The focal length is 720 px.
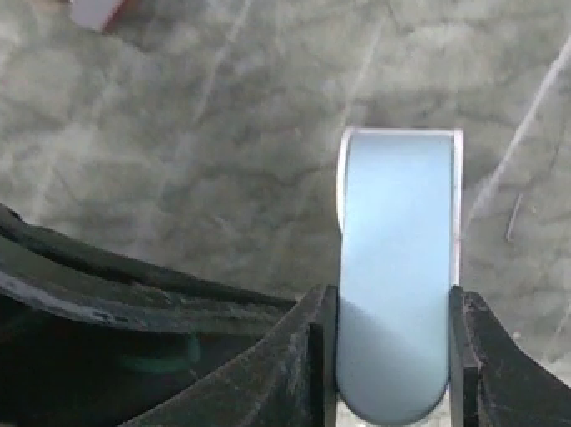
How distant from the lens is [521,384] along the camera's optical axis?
0.293 feet

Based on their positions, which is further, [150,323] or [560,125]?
[560,125]

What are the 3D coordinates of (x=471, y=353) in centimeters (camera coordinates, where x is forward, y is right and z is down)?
(10.3, 2.7, 2.1)

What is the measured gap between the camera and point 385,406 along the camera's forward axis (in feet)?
0.433

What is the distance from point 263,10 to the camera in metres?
0.184

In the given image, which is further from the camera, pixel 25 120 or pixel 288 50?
pixel 25 120

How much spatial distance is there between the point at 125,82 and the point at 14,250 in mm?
79

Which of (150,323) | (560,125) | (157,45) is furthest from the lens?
(157,45)

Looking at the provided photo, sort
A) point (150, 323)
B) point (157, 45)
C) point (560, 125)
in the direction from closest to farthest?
point (150, 323) < point (560, 125) < point (157, 45)

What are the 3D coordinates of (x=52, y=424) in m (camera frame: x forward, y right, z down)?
(0.136, -0.040, 0.037)

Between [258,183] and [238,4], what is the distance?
0.147ft

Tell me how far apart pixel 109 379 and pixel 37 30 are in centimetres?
10.2

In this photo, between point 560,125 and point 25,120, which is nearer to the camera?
point 560,125

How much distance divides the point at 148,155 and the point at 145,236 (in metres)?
0.022

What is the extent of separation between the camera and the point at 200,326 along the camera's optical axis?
143 mm

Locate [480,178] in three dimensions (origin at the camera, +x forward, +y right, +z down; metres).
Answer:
(0.175, 0.048, -0.009)

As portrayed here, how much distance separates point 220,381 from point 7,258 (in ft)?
0.135

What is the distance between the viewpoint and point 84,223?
20.4 cm

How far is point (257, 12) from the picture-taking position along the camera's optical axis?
18.4cm

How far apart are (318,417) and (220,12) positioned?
0.370 feet

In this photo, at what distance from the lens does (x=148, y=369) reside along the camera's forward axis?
14.4 centimetres

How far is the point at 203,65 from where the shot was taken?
0.190 m

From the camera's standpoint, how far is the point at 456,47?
17.2 cm
